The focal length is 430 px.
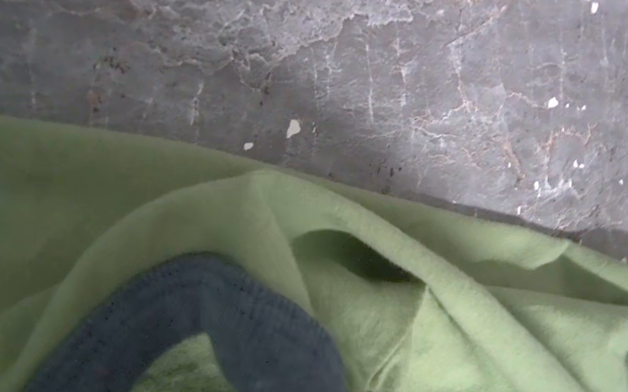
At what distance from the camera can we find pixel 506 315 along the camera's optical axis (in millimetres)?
146

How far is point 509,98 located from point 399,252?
0.103m

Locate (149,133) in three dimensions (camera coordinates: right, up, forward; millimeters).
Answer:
(-47, 17, 126)

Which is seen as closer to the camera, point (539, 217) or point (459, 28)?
point (459, 28)

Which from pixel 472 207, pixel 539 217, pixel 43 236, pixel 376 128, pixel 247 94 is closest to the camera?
pixel 43 236

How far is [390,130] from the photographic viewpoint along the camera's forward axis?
0.162m

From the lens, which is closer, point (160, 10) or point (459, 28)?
point (160, 10)

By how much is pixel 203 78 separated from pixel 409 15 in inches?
3.16

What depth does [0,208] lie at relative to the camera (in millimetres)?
105

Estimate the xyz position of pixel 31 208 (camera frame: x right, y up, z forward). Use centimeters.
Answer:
(-6.7, -0.3, 10.7)

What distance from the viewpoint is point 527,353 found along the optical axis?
0.485 ft

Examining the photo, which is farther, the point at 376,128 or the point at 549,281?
the point at 549,281

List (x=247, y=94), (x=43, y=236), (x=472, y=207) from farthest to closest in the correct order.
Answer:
(x=472, y=207), (x=247, y=94), (x=43, y=236)

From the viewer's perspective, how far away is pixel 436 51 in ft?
0.545

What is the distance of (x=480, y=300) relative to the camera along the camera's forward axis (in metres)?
0.139

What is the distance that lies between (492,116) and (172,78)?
13.4 cm

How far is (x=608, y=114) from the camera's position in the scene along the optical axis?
225 mm

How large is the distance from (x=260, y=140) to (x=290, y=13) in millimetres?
40

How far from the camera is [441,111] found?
172 millimetres

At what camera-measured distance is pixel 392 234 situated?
0.429 feet

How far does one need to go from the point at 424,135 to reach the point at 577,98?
10.1 centimetres

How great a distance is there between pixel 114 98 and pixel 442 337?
0.392 ft

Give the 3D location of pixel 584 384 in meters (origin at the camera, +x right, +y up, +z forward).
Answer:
(0.118, -0.076, 0.181)
